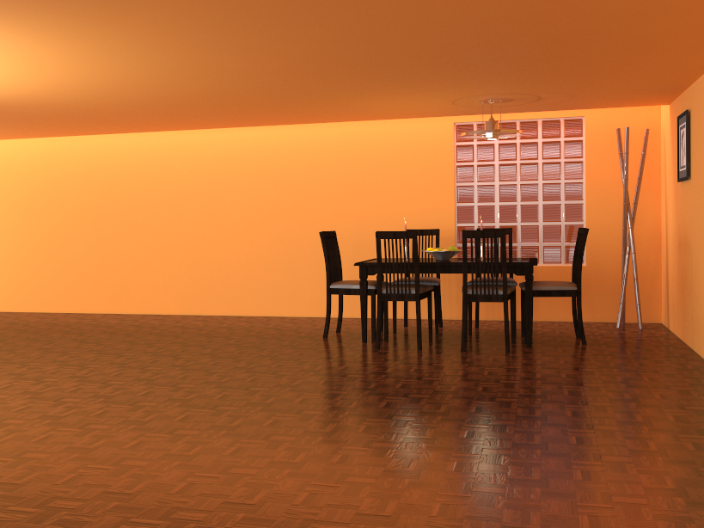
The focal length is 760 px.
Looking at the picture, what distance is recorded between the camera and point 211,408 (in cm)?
358

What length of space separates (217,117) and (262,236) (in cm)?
144

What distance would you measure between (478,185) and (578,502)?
177 inches

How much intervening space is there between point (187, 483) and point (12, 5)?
191 centimetres

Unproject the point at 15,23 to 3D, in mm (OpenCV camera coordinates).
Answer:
(-1410, -1006, 3133)

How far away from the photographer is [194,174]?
23.7 ft

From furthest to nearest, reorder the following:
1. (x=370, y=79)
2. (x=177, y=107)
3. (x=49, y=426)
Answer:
(x=177, y=107) > (x=370, y=79) > (x=49, y=426)

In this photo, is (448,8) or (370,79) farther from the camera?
(370,79)

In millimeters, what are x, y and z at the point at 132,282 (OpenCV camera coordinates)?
(-2151, 181, 7439)

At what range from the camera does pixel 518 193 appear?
654cm

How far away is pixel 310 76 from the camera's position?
4.42m

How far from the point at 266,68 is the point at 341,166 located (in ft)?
9.05

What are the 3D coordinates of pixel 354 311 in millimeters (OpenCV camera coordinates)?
(23, 430, 6917)

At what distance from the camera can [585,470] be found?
2638 mm

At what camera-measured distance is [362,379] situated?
4.19 m

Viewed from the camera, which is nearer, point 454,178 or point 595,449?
point 595,449

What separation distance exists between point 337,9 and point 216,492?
188 centimetres

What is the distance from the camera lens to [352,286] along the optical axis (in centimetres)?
563

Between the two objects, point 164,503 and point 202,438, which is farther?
point 202,438

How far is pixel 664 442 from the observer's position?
2.96 metres

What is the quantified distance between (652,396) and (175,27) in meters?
2.81

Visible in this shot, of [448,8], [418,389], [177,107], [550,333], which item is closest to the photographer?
[448,8]

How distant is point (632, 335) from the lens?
565 centimetres
